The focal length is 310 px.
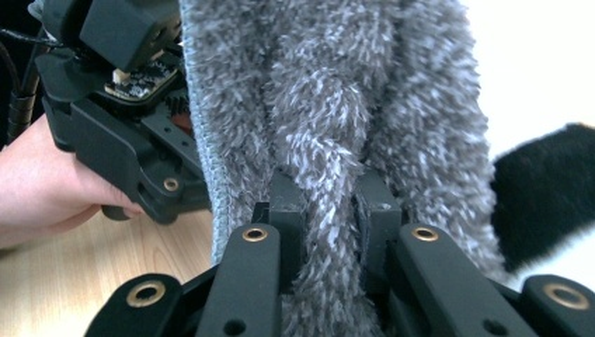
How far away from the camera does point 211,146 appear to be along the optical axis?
88 mm

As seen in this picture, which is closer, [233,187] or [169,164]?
[233,187]

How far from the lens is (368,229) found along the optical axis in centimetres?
7.5

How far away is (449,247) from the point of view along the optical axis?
0.217 feet

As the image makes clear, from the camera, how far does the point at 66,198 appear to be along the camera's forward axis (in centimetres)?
14.3

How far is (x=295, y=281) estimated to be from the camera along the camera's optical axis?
0.078 meters

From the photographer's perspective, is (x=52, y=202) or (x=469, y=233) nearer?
(x=469, y=233)

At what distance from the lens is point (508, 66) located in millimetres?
260

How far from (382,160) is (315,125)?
23 mm

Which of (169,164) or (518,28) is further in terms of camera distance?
(518,28)

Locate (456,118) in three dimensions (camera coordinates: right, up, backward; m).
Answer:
(0.044, 0.014, -0.084)

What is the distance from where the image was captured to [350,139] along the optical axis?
8.6 centimetres

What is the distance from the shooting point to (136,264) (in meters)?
0.228

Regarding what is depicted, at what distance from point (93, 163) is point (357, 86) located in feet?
0.349

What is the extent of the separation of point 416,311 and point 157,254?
21.2 centimetres

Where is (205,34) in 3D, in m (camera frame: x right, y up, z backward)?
(-0.025, 0.036, -0.082)

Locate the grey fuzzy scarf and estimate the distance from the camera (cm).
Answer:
(337, 106), 8.9 cm

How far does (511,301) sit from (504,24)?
0.323 metres
